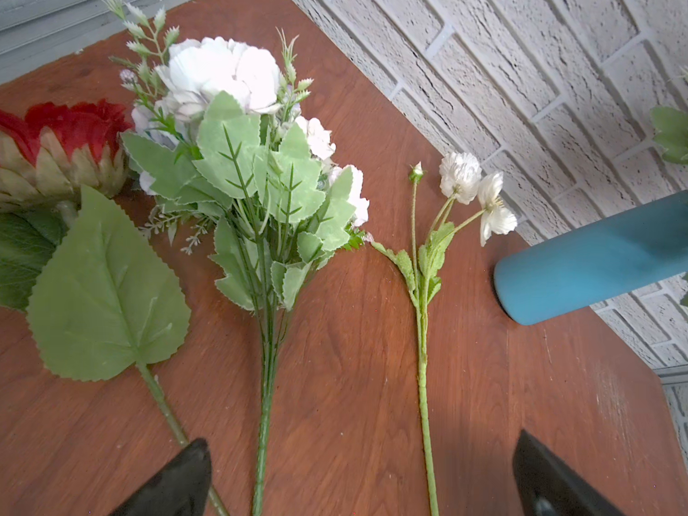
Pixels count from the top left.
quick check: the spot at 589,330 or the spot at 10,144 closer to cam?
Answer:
spot at 10,144
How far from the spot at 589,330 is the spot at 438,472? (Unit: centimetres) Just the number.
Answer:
50
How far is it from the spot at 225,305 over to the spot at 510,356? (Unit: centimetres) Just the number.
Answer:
36
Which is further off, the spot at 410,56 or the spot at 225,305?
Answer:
spot at 410,56
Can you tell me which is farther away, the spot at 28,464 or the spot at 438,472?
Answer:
spot at 438,472
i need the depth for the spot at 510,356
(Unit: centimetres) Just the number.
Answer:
39
